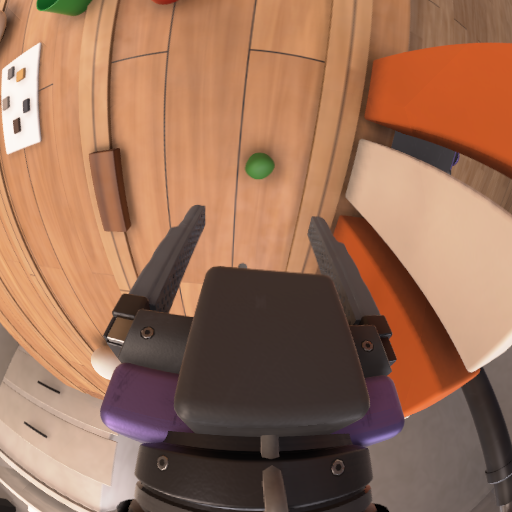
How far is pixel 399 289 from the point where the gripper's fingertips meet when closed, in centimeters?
17.3

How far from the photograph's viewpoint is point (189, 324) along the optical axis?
6.1 centimetres

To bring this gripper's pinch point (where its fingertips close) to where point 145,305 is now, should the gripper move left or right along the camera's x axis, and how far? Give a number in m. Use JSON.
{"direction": "left", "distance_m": 0.044}

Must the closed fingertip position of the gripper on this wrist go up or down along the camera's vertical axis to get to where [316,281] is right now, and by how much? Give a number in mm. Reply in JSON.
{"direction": "down", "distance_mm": 34}

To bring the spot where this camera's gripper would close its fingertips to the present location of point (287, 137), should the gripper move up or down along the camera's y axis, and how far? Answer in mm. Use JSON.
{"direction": "up", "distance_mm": 136}

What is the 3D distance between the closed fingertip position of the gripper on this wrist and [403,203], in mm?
152

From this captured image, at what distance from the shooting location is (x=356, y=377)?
30 mm

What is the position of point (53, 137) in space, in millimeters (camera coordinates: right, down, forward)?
(-352, -206, 224)

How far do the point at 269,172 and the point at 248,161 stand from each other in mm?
32

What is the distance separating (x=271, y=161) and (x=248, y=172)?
33 millimetres

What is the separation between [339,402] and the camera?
1.04 inches

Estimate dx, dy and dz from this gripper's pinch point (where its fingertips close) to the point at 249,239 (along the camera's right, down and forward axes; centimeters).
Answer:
(-1.3, 0.0, 20.4)

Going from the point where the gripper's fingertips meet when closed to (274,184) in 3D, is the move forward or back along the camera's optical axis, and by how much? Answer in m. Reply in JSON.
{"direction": "forward", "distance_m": 0.147}

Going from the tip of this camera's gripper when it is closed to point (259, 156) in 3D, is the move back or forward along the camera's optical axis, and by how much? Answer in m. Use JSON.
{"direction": "forward", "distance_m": 0.097}

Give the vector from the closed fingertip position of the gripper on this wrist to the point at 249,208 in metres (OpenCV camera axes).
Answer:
(-0.012, -0.046, 0.170)

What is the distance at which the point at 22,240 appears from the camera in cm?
33.1

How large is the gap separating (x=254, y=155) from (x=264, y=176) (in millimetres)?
32

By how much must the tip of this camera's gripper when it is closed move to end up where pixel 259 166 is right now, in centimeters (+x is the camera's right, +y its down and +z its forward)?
(0.3, -8.4, 9.3)

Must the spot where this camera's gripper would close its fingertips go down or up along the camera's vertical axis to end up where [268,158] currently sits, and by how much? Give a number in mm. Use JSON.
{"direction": "up", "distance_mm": 97}

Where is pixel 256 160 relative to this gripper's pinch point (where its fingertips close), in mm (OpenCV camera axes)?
(-1, -93, 93)
